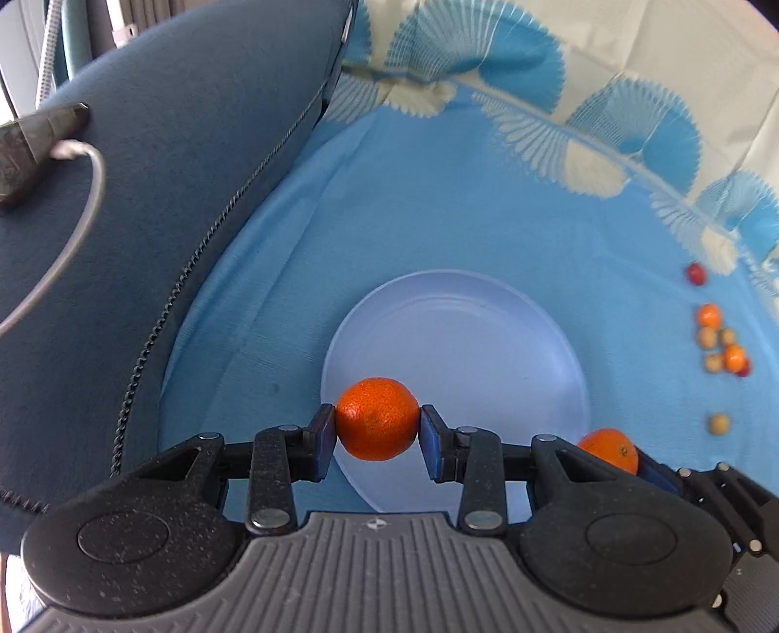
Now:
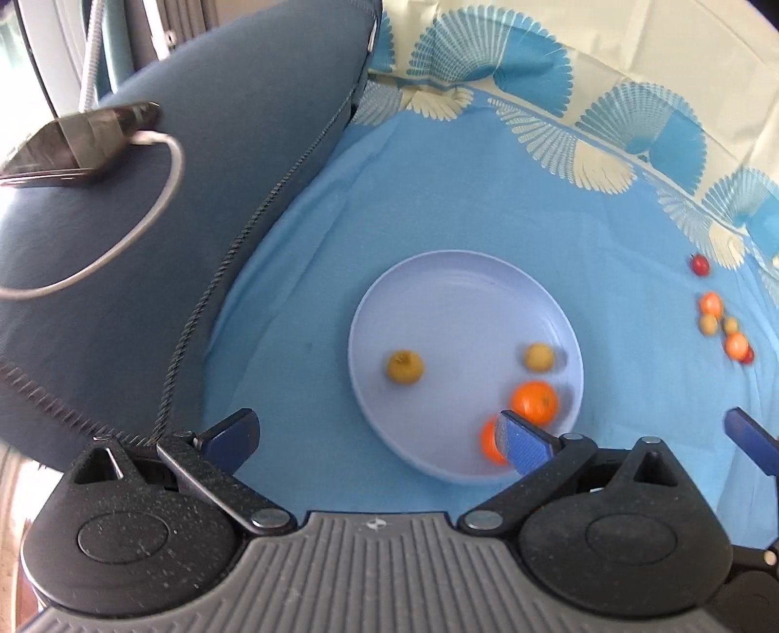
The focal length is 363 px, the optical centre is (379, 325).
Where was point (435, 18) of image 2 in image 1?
[417, 6]
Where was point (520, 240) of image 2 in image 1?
[512, 253]
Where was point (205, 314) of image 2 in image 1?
[154, 354]
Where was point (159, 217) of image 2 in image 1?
[88, 247]
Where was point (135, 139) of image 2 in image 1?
[55, 152]
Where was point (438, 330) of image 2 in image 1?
[425, 364]
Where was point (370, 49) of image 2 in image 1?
[345, 38]
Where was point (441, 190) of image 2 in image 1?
[423, 196]
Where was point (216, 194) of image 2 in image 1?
[160, 211]
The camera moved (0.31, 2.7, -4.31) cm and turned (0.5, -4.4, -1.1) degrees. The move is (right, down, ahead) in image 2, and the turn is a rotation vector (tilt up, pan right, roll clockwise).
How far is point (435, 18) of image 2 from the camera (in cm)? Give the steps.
Match in image 1: (417, 6)
Lens distortion: too large to triangulate
Depth ≈ 37.5 cm
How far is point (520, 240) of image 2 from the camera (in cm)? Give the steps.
Match in image 1: (512, 253)
Lens distortion: too large to triangulate
Depth ≈ 36.1 cm
